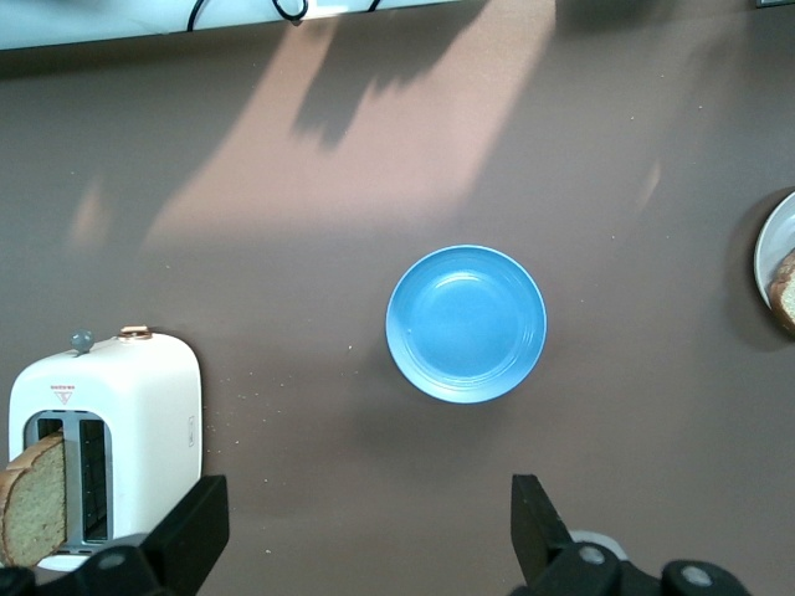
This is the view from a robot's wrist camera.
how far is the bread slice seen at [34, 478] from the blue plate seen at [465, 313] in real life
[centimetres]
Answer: 48.0 centimeters.
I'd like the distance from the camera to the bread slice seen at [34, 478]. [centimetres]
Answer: 44.3 centimeters.
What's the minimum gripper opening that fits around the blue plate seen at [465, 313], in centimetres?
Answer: 19.9 centimeters.
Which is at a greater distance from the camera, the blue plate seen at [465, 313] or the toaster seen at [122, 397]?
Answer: The blue plate.
